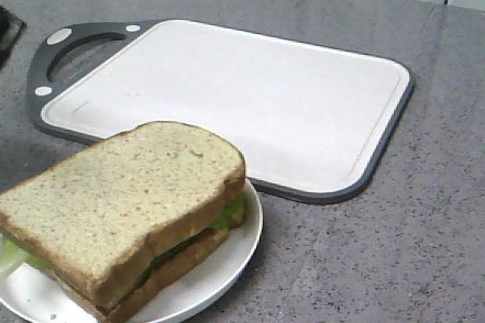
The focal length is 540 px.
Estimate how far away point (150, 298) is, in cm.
34.6
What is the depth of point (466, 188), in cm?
44.3
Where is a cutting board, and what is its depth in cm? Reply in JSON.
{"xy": [310, 112], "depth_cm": 50.8}
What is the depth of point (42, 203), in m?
0.33
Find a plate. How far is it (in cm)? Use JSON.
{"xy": [26, 293], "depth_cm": 35.2}
